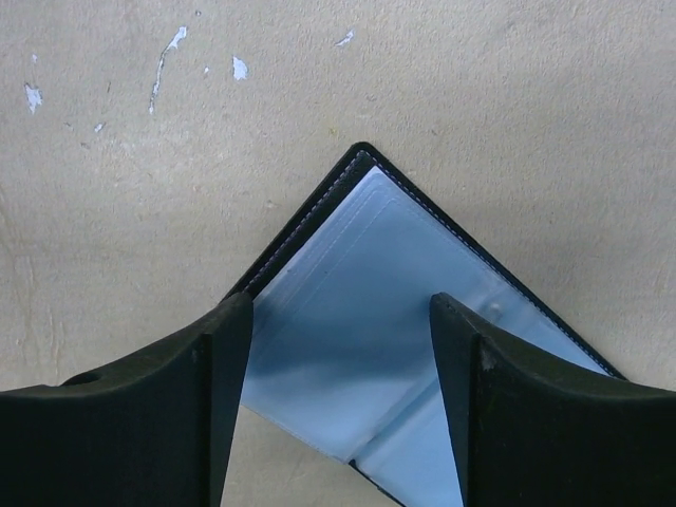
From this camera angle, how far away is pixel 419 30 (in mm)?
136

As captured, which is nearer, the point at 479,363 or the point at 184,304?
the point at 479,363

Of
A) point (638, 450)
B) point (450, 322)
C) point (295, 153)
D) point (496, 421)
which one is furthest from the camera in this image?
point (295, 153)

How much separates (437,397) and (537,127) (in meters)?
0.108

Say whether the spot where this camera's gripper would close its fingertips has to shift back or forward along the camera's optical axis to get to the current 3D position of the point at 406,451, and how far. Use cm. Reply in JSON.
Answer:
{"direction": "forward", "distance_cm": 2.0}

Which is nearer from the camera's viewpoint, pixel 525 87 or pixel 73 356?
pixel 525 87

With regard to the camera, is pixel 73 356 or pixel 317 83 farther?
pixel 73 356

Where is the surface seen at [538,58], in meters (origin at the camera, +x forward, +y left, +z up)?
(0.139, -0.065, 0.068)

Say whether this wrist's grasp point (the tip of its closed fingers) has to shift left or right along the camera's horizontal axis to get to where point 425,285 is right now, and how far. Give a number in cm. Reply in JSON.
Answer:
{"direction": "right", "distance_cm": 3.1}

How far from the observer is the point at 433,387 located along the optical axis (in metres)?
0.163

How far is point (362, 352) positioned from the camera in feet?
0.520

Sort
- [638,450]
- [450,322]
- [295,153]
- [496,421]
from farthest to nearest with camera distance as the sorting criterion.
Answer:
[295,153] → [450,322] → [496,421] → [638,450]

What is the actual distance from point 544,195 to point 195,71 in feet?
0.427

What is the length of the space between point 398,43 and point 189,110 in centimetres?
7.4

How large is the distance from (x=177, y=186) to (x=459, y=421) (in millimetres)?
121

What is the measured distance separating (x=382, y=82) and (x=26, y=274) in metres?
0.150

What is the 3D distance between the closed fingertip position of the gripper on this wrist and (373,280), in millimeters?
14

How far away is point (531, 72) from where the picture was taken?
0.140 meters

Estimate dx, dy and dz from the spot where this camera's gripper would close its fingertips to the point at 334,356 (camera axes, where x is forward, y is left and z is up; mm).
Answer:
(9, 3, -21)

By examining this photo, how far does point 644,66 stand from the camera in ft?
0.458

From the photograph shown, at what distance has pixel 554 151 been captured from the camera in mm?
147

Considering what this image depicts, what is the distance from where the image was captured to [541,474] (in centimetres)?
6.9

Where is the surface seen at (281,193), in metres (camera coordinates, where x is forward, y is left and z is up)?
(0.149, 0.023, 0.024)

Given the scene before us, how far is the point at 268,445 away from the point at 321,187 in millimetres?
112

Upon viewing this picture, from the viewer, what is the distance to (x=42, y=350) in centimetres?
16.4

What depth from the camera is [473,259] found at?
0.152m

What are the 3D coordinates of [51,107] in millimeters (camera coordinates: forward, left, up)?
(140, 101, 52)
